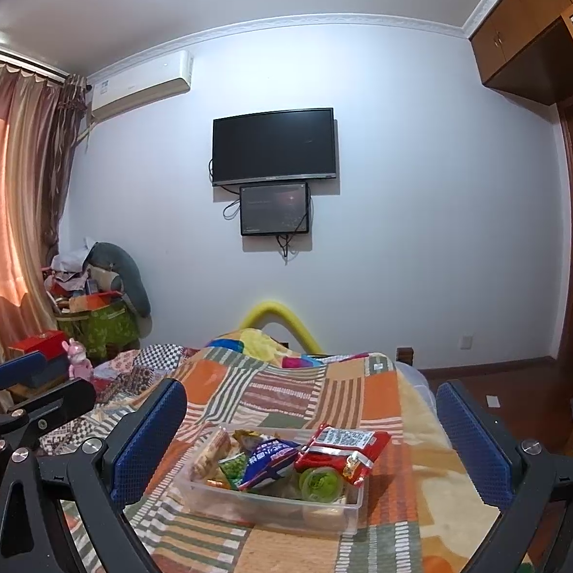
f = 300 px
If the air conditioner and the dark television were packed into a tray keeping their left-to-right order from the photo, which end would the air conditioner go in, right or left?
left
To carry something from the dark television over to the air conditioner, which direction in the camera image does the arm travel, left or right?
left
